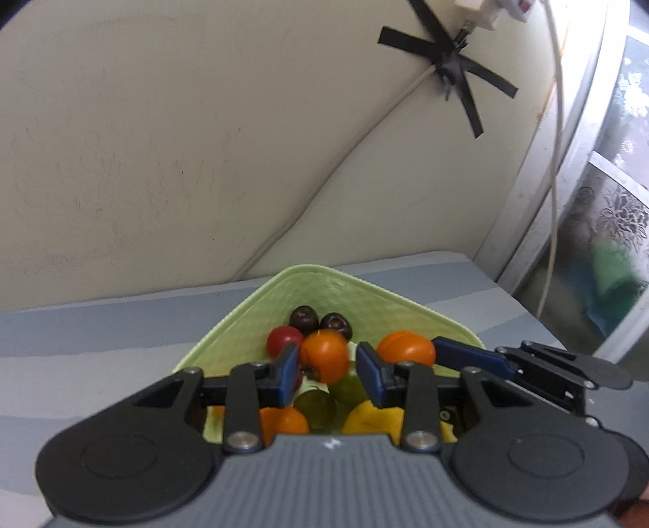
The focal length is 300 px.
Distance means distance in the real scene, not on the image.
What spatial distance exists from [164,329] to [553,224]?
389 millimetres

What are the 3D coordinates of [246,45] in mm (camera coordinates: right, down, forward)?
(-59, -160, 155)

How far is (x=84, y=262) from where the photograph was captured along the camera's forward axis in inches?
7.56

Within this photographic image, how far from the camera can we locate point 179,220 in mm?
220

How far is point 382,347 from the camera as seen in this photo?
0.210 metres

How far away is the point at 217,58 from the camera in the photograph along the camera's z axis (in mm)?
152

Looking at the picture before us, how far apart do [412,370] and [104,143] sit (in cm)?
23.0

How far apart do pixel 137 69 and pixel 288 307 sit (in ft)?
0.683

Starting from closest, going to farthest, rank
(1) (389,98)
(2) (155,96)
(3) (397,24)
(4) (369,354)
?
1. (4) (369,354)
2. (2) (155,96)
3. (3) (397,24)
4. (1) (389,98)

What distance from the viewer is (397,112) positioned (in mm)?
245

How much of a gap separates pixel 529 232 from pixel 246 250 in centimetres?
45.2

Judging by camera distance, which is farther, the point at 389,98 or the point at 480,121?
the point at 480,121

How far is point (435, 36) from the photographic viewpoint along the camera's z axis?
194 millimetres

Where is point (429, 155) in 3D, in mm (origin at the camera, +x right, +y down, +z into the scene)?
(106, -136, 297)

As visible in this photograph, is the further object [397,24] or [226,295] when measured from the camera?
[226,295]

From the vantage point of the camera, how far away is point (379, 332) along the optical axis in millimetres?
238

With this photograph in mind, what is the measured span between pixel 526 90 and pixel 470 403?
0.428 metres

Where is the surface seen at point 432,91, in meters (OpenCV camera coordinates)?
(0.098, -0.184, 0.243)

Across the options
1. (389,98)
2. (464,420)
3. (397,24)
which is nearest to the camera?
(464,420)

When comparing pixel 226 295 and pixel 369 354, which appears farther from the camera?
pixel 226 295

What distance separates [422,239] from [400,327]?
7.73 inches

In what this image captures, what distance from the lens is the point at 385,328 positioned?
23.6 cm

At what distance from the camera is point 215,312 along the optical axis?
0.247 meters
